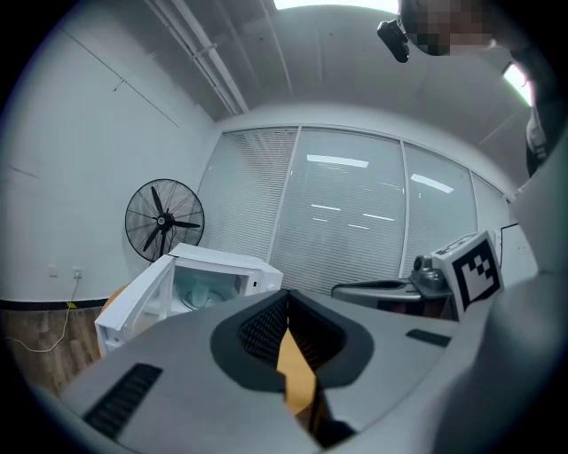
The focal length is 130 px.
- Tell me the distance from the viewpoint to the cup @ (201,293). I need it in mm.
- 533 mm
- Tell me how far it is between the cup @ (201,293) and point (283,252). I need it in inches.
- 26.8 in
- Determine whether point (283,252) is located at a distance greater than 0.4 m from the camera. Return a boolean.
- True
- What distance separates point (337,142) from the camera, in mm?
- 1145 mm
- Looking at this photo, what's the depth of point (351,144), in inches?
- 43.7 in
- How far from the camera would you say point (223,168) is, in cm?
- 139.7 cm
